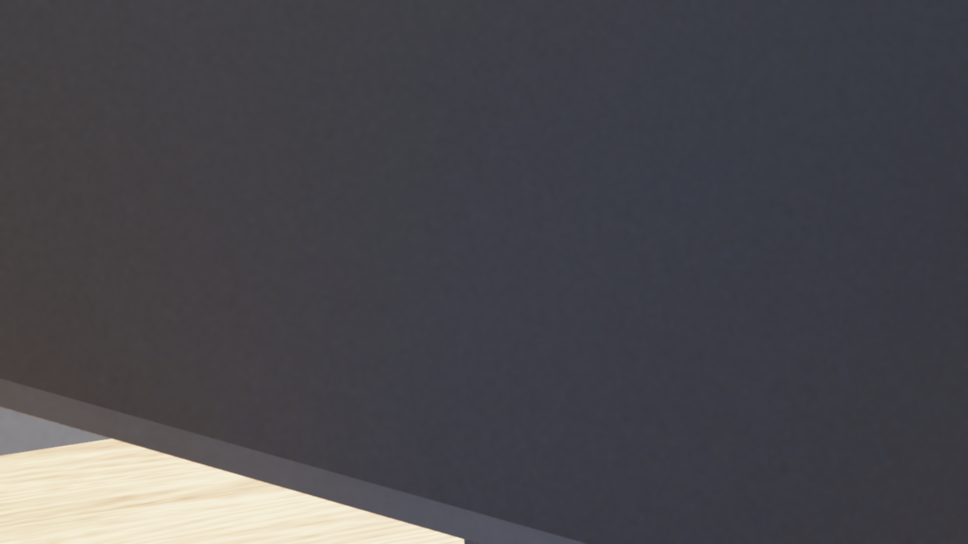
What's the z-distance of the spot at pixel (7, 413) from the camera, in inches? Tell me briefly. Maybe 93.0 inches.
The spot at pixel (445, 539) is how far from the camera, in inches? Answer in a sentence. It's about 42.4 inches away.
Where along the depth axis is the spot at pixel (433, 542), counting from the camera, in inches? Tell me briefly. Somewhere near 42.4 inches.
Tell me the distance between the camera and the spot at pixel (333, 542). (Unit: inches) Tell me briefly. 42.3 inches, roughly.
The spot at pixel (558, 258) is less than 20 inches from camera, true? Answer yes or no. no
